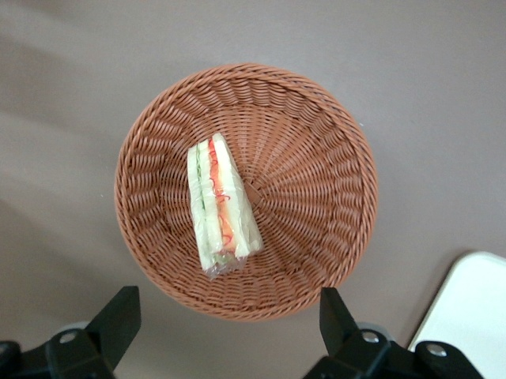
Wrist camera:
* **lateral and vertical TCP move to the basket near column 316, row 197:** 0.089 metres right, 0.011 metres up
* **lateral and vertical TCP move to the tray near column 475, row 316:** 0.315 metres right, 0.156 metres down
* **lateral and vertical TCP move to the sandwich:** 0.021 metres left, 0.019 metres up
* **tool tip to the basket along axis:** 0.218 metres
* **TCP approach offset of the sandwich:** 0.141 metres
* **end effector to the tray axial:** 0.230 metres
